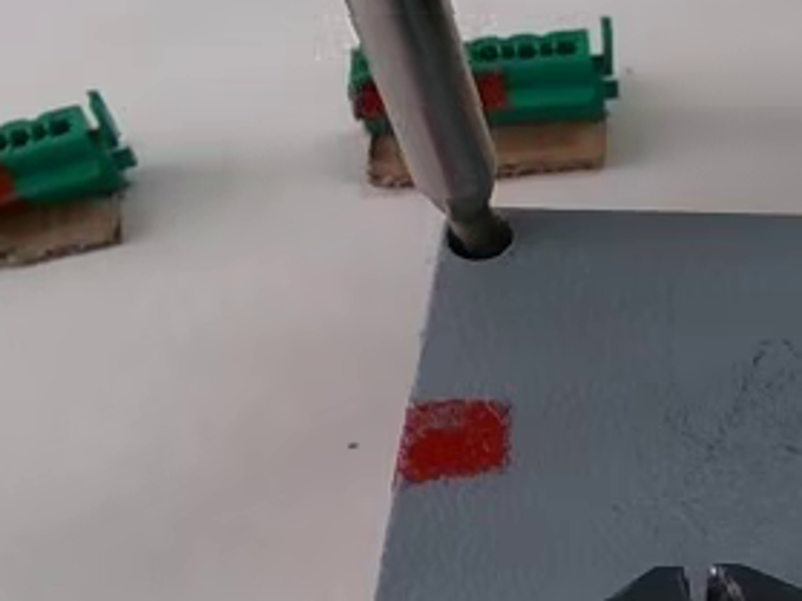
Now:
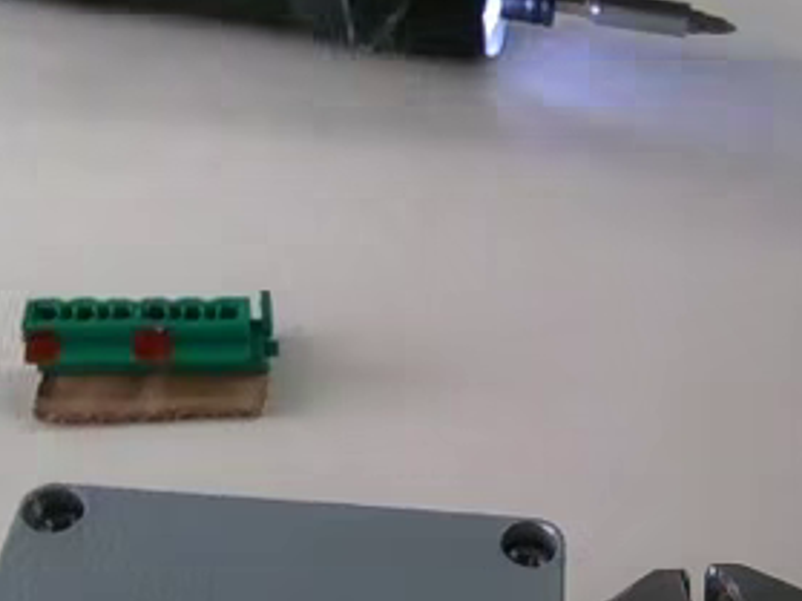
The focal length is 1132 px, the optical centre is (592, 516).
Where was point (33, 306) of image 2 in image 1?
[356, 55]
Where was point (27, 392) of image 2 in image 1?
[359, 154]
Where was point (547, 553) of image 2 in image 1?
out of view
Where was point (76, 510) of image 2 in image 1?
[504, 235]
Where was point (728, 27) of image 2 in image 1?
out of view
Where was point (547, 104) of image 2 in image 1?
out of view
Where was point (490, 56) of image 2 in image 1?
out of view
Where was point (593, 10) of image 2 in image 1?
out of view
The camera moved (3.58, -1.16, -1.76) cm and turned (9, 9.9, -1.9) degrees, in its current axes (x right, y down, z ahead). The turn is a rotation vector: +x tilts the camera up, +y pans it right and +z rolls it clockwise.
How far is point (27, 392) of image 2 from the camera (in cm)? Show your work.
Same point in image 1: (359, 154)
Lens distortion: small
With the camera's turn undone = (359, 154) rotated by (-9, -9.9, 1.9) degrees = (168, 319)
Shift in x = 168 - 27 = 141 px
Pixels from centre = 168 - 592 = -424 px
Depth = (focal length · move right - pixels from centre · move ahead) / shift = (1132 · 3.58 - (-424) · (-1.76)) / 141 = (4052.56 - 746.24) / 141 = 3306.32 / 141 = 23.4 cm
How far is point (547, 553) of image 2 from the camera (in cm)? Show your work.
Same point in image 1: out of view, so can't triangulate
Depth ≈ 15.5 cm
